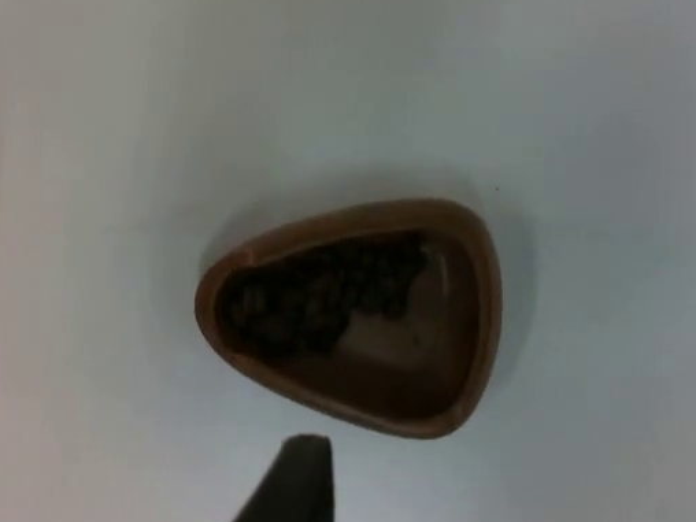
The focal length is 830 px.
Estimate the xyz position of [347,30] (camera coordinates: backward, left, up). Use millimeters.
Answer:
(-278, 0, 76)

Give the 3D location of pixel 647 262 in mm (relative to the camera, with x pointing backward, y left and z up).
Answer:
(-283, -102, 0)

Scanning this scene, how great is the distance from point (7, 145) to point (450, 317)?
0.155m

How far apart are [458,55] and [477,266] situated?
73 millimetres

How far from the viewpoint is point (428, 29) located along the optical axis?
0.913ft

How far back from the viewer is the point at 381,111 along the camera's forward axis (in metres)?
0.279

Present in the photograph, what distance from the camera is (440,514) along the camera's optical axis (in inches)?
11.26

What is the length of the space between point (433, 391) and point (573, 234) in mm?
71

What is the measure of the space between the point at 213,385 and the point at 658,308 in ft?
0.503

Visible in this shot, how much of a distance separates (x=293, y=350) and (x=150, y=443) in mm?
59

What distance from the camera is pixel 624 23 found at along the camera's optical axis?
280 millimetres

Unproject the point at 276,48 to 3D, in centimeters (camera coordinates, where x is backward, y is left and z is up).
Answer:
(-27.8, 2.4, 7.0)

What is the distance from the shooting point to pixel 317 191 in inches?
11.01

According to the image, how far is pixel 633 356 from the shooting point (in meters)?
0.285

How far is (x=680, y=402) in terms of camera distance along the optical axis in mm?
286

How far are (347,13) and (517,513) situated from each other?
0.179 m

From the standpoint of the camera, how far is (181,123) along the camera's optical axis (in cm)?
27.8

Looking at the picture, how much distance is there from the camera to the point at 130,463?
0.926ft

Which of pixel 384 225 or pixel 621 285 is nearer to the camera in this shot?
pixel 384 225

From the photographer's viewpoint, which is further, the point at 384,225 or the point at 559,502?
the point at 559,502
